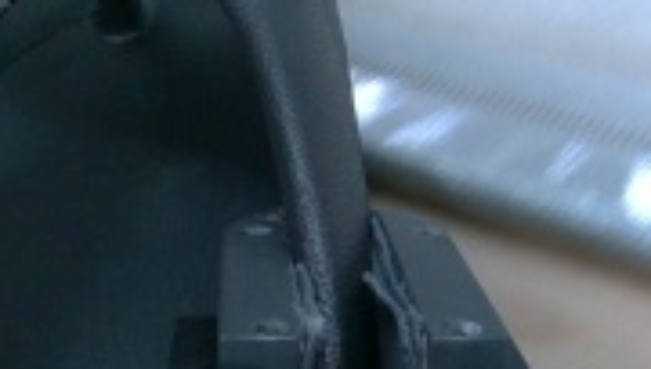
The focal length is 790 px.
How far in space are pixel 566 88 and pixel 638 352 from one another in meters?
0.06

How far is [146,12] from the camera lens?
162 millimetres

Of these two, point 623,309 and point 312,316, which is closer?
point 312,316

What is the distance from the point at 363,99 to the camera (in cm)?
19.4

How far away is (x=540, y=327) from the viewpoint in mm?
163

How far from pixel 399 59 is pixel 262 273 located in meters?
0.12

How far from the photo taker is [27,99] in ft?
0.51

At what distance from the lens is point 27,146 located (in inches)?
5.84

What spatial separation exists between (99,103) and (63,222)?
27mm

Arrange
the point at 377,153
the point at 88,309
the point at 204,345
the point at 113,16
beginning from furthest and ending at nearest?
the point at 377,153 > the point at 113,16 > the point at 88,309 > the point at 204,345

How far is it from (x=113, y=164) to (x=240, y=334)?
7.6 centimetres

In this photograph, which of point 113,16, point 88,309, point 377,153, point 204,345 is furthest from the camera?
point 377,153

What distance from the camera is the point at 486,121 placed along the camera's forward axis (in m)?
0.19

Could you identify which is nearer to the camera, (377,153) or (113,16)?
(113,16)

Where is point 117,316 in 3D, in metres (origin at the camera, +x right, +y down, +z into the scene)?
(-0.035, 0.022, 0.128)

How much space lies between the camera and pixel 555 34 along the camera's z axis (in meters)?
0.20

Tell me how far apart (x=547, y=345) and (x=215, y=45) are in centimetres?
9.0

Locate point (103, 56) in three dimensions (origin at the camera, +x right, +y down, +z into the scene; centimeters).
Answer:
(-4.6, -2.6, 15.9)

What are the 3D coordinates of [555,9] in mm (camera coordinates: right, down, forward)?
(56, -43, 203)

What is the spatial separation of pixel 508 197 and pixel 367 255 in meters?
0.09

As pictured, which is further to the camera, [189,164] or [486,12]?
[486,12]

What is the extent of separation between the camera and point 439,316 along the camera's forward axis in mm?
79

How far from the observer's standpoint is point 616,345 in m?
0.16
